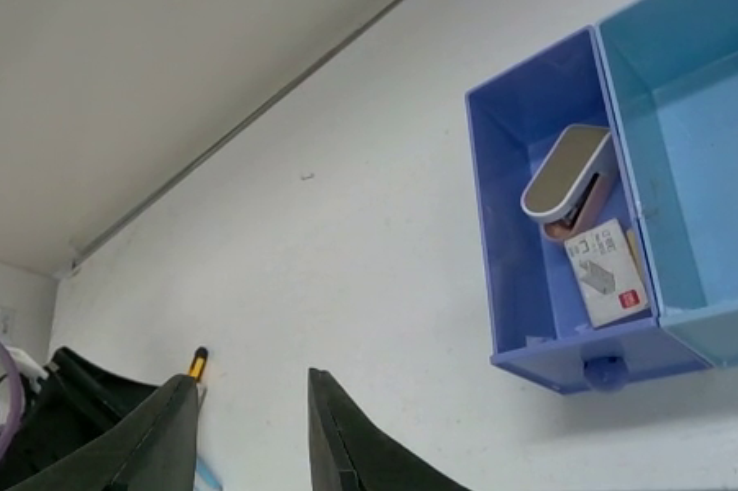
Does the end effector need a leftward or rightward shift to align with the blue box located at (699, 56)? right
Measured only along the gripper's pointing direction, how far away from the fingertips is the blue box located at (699, 56)? (Unit: metres) Just the number. 0.23
